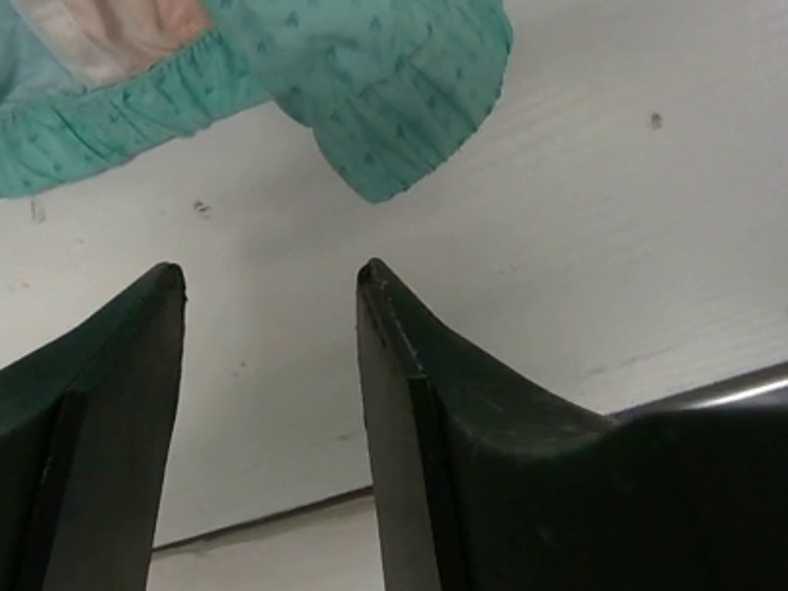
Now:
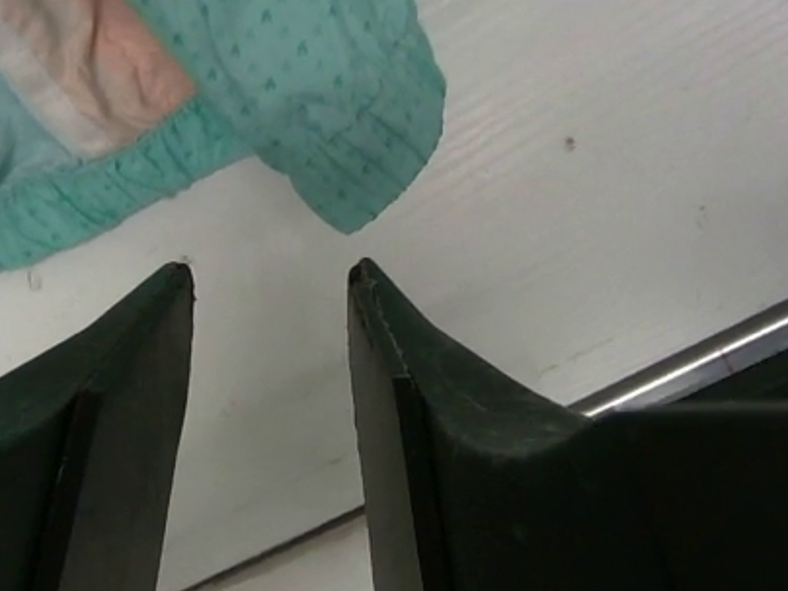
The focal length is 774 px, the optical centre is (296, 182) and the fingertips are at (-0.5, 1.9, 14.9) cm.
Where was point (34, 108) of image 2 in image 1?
[33, 23]
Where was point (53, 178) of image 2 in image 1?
[56, 103]
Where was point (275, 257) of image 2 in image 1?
[297, 215]
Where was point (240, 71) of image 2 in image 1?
[258, 0]
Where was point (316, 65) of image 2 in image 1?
[351, 1]
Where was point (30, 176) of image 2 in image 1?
[32, 98]
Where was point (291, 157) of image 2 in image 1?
[314, 107]
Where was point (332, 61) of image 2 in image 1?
out of view
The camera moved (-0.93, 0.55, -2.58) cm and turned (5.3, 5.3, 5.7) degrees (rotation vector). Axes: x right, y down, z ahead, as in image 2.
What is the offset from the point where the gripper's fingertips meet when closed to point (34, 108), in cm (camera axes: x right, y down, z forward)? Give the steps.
In image 1: (33, 23)
Lens distortion: small
With the camera's turn undone = (33, 23) rotated by (-5.3, -5.3, -5.7) degrees = (-57, 123)
Disparity in x = -57 − 34 = -91 px
Pixels from centre = -57 − 296 = -353 px
Depth = (focal length × move right − pixels from centre × move ahead) / disparity = (774 × (-0.93) − (-353) × (-2.58)) / (-91) = (-719.82 − 910.74) / (-91) = -1630.56 / (-91) = 17.9 cm
Right of the camera = (x − centre x) × depth / focal length = (34 − 296) × 17.9 / 774 = -6.1 cm
Down from the camera = (y − centre y) × depth / focal length = (108 − 182) × 17.9 / 774 = -1.7 cm
From the fingertips = (right, down, depth) − fingertips = (-6.1, -1.7, 17.9) − (-0.5, 1.9, 14.9) = (-5.6, -3.6, 3.0) cm
Between the fingers? no
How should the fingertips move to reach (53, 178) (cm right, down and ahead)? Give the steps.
In image 1: (56, 103)
Lens distortion: small
With the camera's turn undone = (56, 103) rotated by (-5.3, -5.3, -5.7) degrees = (-27, 202)
Disparity in x = -27 − 53 = -80 px
Pixels from centre = -27 − 296 = -323 px
Depth = (focal length × move right − pixels from centre × move ahead) / disparity = (774 × (-0.93) − (-323) × (-2.58)) / (-80) = (-719.82 − 833.34) / (-80) = -1553.16 / (-80) = 19.4 cm
Right of the camera = (x − centre x) × depth / focal length = (53 − 296) × 19.4 / 774 = -6.1 cm
Down from the camera = (y − centre y) × depth / focal length = (178 − 182) × 19.4 / 774 = -0.1 cm
From the fingertips = (right, down, depth) − fingertips = (-6.1, -0.1, 19.4) − (-0.5, 1.9, 14.9) = (-5.6, -2.0, 4.5) cm
Between the fingers? no
